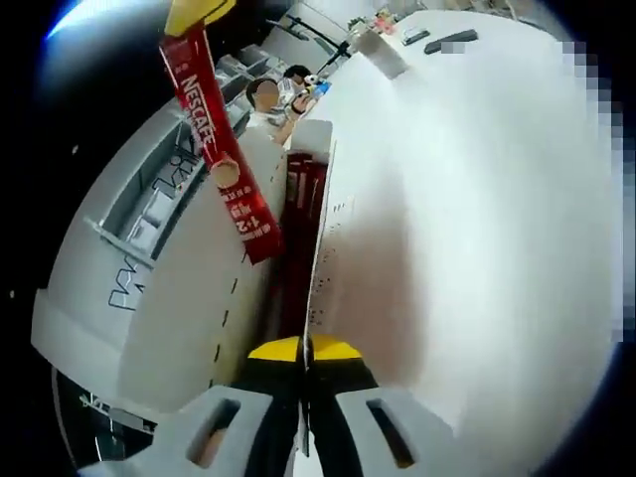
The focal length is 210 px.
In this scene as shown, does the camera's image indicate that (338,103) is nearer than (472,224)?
No

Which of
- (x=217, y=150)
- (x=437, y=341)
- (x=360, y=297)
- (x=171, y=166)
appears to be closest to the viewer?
(x=217, y=150)

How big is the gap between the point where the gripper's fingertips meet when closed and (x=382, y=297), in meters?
0.096

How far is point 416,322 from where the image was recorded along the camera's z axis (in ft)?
0.489

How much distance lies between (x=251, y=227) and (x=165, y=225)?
1891mm

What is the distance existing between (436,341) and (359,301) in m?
0.097

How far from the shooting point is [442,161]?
19.3 centimetres

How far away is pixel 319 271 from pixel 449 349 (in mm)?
202

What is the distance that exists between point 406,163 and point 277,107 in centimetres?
133.4

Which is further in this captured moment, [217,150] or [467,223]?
[467,223]

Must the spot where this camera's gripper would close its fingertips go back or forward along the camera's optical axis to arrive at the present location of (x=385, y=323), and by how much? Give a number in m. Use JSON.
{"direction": "forward", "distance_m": 0.049}

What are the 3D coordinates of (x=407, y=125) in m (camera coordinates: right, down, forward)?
(0.152, -0.183, 0.273)

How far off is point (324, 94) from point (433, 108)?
105.4 centimetres

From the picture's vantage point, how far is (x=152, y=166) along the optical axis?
5.683 ft

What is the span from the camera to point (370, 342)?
6.89 inches

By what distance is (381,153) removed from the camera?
0.983 feet

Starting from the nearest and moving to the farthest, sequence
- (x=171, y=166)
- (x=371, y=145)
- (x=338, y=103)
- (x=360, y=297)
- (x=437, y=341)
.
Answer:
(x=437, y=341), (x=360, y=297), (x=371, y=145), (x=338, y=103), (x=171, y=166)

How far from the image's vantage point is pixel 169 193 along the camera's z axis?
2077mm

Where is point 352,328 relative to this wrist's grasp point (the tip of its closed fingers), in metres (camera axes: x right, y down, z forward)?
(0.044, 0.039, 0.076)

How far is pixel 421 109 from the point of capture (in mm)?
259

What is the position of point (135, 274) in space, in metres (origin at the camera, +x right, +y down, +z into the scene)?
(-1.871, 0.357, 1.632)

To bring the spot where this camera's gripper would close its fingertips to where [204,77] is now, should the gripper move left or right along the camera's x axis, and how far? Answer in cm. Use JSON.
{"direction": "left", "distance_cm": 5.6}

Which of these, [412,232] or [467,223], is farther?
[412,232]

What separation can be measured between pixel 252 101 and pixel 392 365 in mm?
1567

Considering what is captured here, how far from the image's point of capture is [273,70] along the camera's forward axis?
301.1 centimetres

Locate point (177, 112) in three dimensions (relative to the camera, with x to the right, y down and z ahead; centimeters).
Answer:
(-152.1, -144.8, 168.6)

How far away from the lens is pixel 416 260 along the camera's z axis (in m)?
0.177
